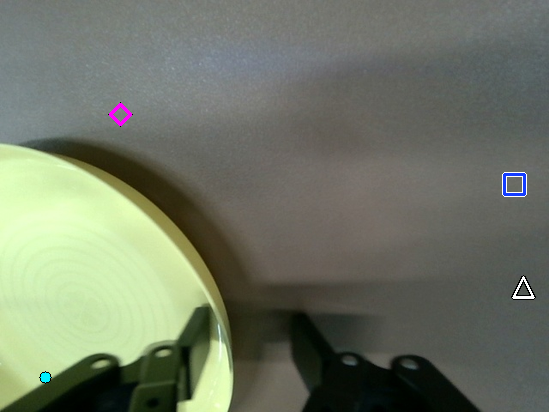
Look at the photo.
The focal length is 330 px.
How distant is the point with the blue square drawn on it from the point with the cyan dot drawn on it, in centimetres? Roughly 25.7 cm
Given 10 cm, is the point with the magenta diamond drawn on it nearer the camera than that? No
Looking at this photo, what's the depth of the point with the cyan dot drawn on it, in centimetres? Roughly 19.5 cm
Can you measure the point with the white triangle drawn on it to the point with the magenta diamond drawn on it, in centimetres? Roughly 16.7 cm
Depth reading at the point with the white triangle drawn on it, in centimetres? Roughly 12.1 cm
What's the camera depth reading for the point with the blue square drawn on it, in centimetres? Roughly 11.0 cm
